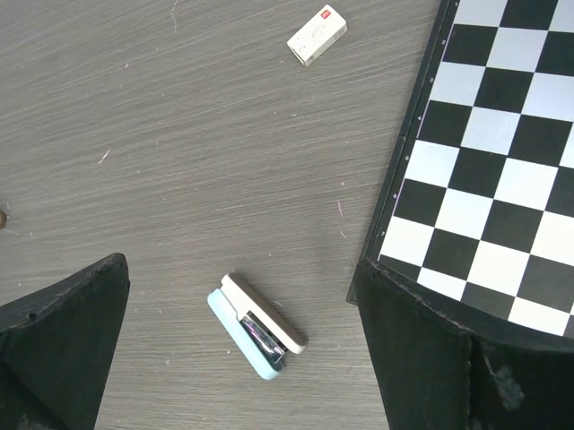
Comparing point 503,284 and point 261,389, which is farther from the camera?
point 261,389

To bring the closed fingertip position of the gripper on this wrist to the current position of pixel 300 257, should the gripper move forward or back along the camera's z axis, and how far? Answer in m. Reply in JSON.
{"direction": "forward", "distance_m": 0.247}

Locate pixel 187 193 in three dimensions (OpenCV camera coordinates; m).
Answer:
(-0.115, -0.024, 0.441)

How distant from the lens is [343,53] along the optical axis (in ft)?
1.334

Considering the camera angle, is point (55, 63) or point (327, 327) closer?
point (327, 327)

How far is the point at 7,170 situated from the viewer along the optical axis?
53.5 centimetres

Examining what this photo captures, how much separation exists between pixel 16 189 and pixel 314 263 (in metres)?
0.450

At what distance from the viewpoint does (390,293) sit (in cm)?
11.6

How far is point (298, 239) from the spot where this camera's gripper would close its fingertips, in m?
0.252

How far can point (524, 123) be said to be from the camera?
1.095 ft

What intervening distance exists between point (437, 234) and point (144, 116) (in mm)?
360

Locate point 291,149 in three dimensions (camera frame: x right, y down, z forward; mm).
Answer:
(3, -69, 411)

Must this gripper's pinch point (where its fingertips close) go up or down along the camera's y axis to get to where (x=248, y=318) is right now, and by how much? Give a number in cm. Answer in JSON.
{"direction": "down", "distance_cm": 8.1}

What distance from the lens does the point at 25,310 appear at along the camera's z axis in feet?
0.280

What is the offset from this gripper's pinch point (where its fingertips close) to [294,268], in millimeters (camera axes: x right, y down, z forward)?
(25, 34, 247)

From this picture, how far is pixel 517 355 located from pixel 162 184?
434mm

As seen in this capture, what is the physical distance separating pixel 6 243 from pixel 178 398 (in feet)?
1.132

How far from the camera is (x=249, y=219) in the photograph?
0.415m

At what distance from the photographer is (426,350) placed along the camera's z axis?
94 millimetres

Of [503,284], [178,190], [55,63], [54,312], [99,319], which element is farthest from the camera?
[55,63]

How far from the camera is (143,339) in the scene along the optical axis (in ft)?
1.432

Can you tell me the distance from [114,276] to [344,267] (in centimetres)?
27.9

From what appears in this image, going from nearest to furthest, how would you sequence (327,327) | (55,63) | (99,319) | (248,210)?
(99,319) < (327,327) < (248,210) < (55,63)

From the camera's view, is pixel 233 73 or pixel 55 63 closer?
pixel 233 73

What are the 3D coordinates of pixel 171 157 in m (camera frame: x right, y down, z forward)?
(-0.138, -0.069, 0.454)

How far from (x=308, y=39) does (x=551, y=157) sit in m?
0.242

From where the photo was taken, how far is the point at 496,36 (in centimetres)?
34.8
